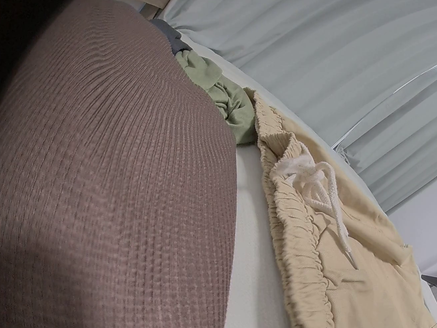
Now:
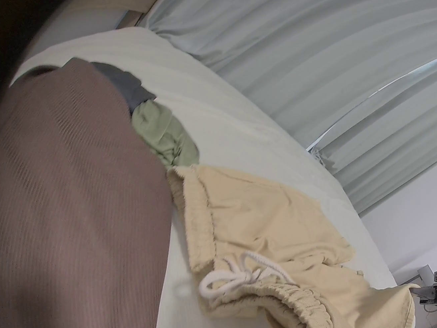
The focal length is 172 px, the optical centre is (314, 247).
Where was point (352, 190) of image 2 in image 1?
[377, 190]
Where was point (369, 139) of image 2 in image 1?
[394, 136]
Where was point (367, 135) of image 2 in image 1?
[392, 132]
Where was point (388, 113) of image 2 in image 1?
[413, 109]
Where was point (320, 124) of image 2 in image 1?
[346, 121]
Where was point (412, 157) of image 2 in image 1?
[436, 154]
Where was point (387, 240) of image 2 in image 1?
[412, 241]
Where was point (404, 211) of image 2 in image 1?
[429, 210]
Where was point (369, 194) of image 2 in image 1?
[393, 193]
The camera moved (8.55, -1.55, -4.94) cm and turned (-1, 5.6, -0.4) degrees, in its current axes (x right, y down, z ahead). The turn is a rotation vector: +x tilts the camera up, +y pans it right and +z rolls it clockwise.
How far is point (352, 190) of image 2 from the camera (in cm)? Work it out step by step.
In image 1: (377, 190)
Lens distortion: too large to triangulate
Depth: about 189.3 cm
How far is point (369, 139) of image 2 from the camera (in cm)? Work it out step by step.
In image 1: (394, 136)
Lens distortion: too large to triangulate
Depth: about 134.0 cm
